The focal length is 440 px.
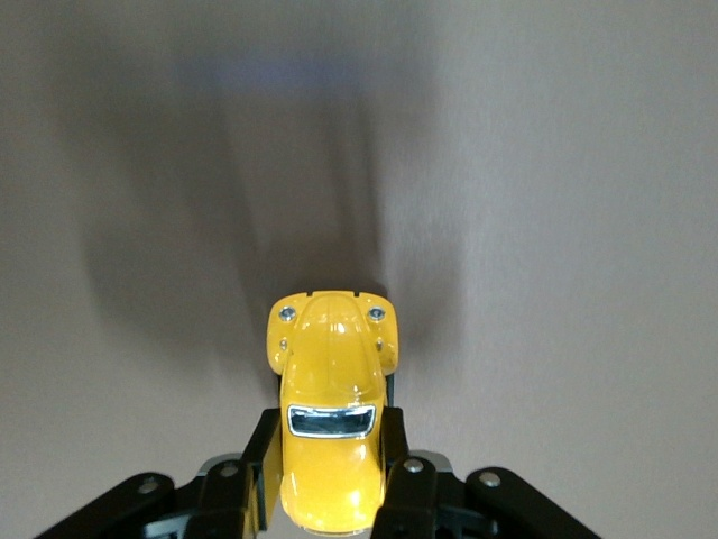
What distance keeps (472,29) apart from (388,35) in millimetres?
26

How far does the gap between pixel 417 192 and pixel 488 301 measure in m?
0.049

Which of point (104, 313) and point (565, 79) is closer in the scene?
point (565, 79)

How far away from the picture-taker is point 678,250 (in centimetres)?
15.6

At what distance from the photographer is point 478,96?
0.139 m

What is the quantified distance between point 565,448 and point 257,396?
0.130 m

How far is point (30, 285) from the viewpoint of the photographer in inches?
6.10

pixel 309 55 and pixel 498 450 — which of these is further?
pixel 498 450

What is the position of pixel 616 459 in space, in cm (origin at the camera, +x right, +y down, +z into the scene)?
(10.9, 8.1, 18.4)

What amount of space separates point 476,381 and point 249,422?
92mm

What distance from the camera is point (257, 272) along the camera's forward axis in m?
0.157

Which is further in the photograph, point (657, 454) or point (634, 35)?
point (657, 454)

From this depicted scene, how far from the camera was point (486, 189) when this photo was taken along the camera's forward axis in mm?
148

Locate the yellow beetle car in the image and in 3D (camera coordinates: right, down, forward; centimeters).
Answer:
(329,416), at (-1.0, 4.5, 13.5)

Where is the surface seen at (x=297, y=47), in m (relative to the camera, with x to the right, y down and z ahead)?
(-0.020, -0.069, 0.134)

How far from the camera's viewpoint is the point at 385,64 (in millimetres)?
135

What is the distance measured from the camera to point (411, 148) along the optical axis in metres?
0.143

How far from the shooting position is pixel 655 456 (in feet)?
0.602
